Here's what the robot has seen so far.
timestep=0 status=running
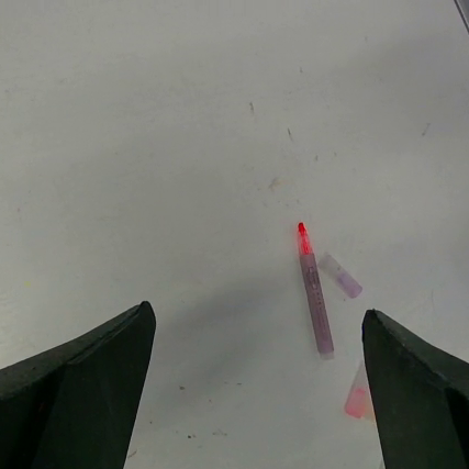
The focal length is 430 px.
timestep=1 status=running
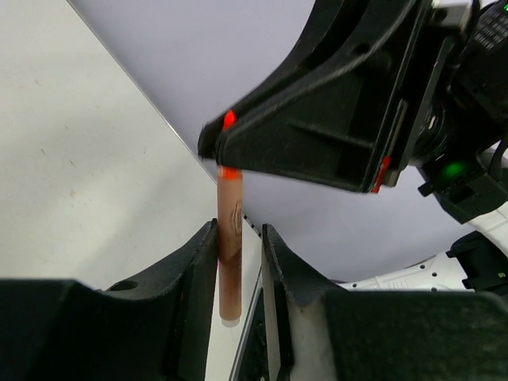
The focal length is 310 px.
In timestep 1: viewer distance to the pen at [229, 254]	5 in
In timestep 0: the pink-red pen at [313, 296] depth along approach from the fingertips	4 in
